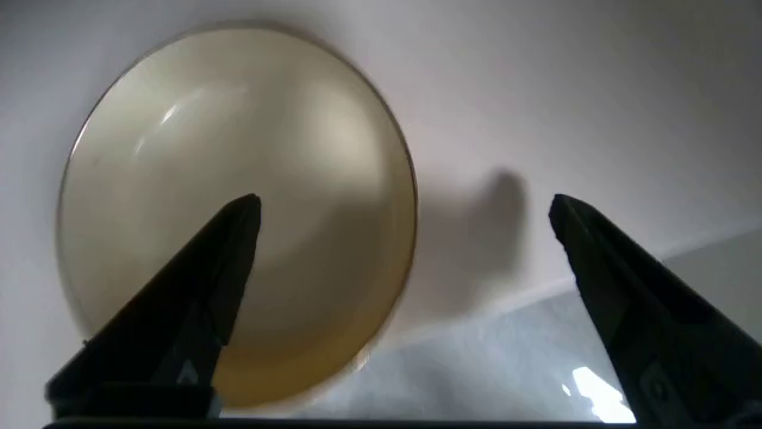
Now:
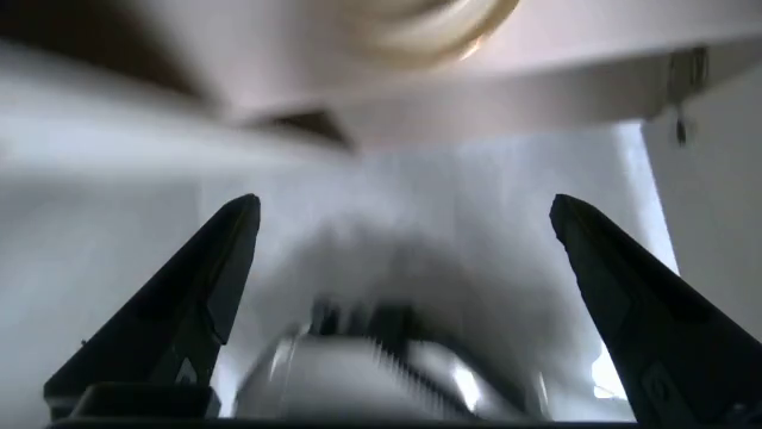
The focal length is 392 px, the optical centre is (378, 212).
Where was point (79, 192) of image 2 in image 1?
out of view
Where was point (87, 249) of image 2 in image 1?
out of view
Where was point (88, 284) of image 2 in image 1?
out of view
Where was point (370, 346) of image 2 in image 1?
out of view
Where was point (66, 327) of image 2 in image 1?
out of view
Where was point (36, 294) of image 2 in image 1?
out of view
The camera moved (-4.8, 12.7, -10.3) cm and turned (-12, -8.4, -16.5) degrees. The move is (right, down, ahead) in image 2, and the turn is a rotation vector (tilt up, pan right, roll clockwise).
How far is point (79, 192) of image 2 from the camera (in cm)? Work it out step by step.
Match in image 1: out of view, so can't triangulate
Depth by eye: about 60.8 cm
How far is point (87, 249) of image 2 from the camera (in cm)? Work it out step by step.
Match in image 1: out of view, so can't triangulate
Depth by eye: about 61.5 cm
